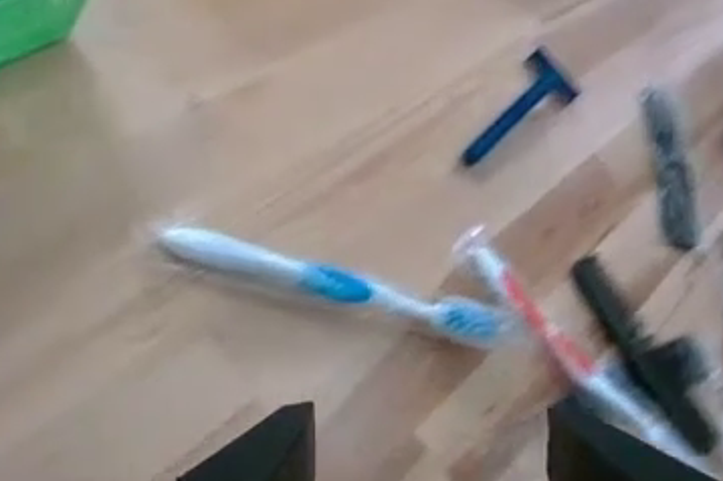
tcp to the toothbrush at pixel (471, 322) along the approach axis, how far Approximately 7.7in
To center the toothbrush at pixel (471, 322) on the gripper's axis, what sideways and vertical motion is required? Right by 1.5in, then down by 1.9in
